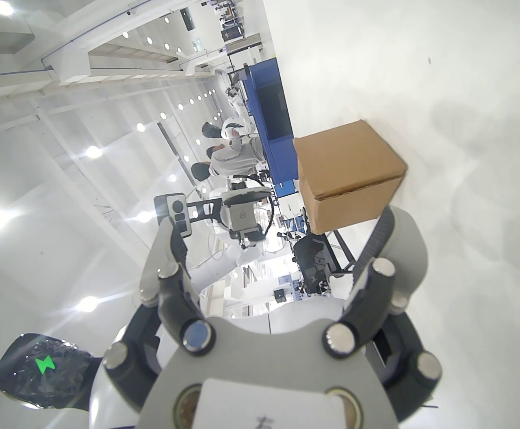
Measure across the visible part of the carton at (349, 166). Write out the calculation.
Actual size ≈ 10.3 cm
Edge pixels: (338, 127), (365, 221)
Apparent size = √((365 - 338)² + (221 - 127)²) = 98 px
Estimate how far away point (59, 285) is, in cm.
295.6
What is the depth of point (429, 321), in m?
0.19
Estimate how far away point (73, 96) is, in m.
3.70
